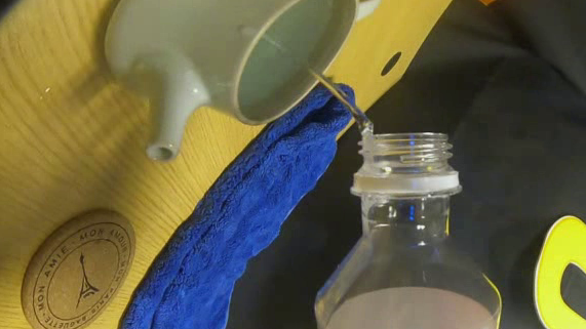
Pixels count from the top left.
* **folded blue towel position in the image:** x=232, y=230
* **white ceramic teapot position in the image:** x=232, y=35
